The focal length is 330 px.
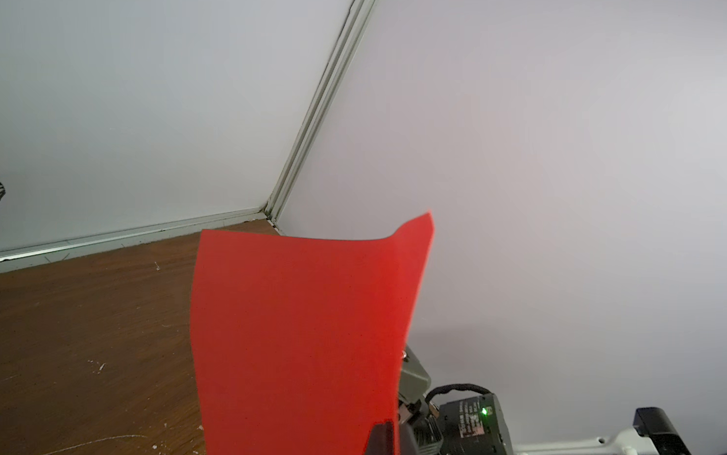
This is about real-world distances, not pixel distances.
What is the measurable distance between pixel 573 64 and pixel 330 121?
0.49m

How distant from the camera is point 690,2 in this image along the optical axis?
43.0 cm

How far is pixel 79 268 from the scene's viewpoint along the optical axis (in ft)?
1.84

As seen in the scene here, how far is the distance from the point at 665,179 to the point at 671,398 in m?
0.34

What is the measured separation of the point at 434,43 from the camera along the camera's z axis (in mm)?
626

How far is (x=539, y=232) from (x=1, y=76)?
0.76m

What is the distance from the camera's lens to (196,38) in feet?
1.73

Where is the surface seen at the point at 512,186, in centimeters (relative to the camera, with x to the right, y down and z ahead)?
(27.6, -6.8, 58.9)

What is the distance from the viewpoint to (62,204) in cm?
54.1

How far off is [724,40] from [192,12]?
28.68 inches

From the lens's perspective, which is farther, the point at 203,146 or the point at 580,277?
the point at 203,146

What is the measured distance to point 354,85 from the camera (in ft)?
2.40

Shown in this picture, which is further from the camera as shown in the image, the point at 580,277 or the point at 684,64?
the point at 580,277

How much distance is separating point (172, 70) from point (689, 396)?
95.1 cm

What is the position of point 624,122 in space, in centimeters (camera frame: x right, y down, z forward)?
(40.5, -15.1, 48.7)

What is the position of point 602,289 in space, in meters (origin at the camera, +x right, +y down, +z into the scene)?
(0.413, 0.100, 0.535)

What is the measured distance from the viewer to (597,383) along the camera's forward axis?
1.837ft

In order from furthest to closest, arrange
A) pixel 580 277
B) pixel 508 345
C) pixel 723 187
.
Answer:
pixel 508 345 → pixel 580 277 → pixel 723 187

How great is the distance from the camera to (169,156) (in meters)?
0.62

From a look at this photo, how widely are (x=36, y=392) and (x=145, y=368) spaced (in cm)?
11.2

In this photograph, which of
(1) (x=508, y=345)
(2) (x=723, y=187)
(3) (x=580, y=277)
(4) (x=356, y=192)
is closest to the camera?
(2) (x=723, y=187)

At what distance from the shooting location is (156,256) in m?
0.65

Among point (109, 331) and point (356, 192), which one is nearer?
point (109, 331)
